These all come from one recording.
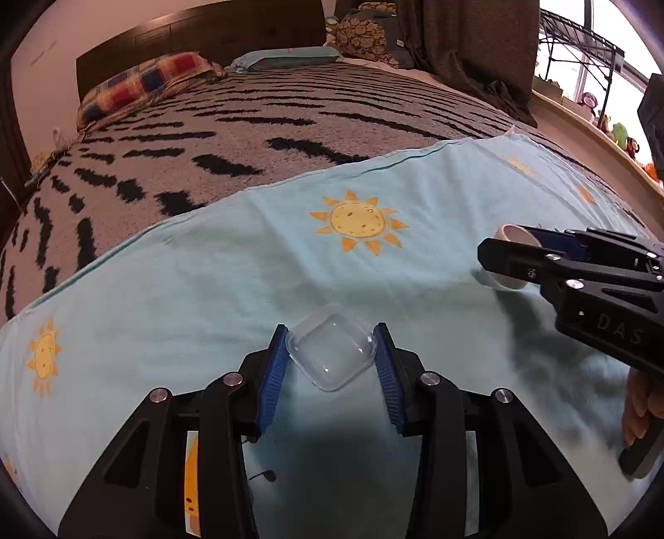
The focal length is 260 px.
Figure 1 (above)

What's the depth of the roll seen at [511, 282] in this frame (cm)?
12.0 centimeters
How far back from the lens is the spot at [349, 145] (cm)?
26.3 centimeters
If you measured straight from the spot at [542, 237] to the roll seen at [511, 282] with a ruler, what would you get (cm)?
3.9 centimeters
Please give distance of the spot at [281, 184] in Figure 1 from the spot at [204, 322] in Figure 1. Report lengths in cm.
13.0 centimeters
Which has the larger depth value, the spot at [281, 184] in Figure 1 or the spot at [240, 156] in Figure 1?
the spot at [240, 156] in Figure 1
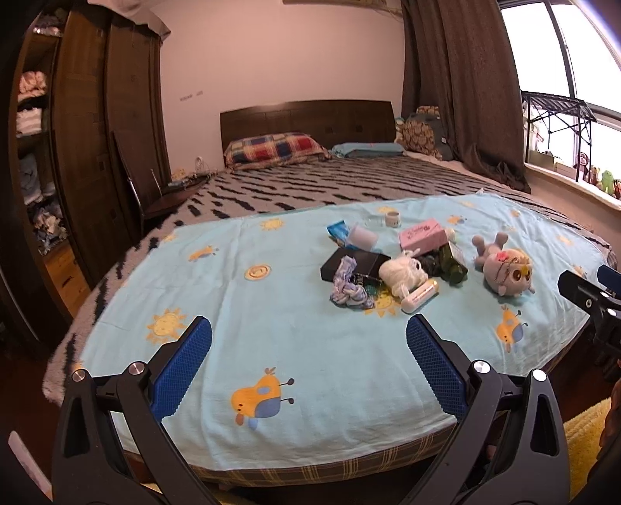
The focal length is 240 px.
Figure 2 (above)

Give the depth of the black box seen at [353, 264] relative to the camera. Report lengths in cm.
32.5 centimeters
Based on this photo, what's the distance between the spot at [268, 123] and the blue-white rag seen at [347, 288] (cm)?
184.6 centimeters
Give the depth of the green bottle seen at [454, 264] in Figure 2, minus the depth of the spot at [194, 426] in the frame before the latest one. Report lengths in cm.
23.5 centimeters
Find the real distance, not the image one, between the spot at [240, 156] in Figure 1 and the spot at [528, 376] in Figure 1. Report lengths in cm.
32.0 centimeters
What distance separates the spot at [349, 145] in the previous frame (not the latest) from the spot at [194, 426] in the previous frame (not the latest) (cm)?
28.2 centimeters
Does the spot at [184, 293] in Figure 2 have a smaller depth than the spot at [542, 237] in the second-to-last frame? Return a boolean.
false
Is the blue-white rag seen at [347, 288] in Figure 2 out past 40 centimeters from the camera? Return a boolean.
false
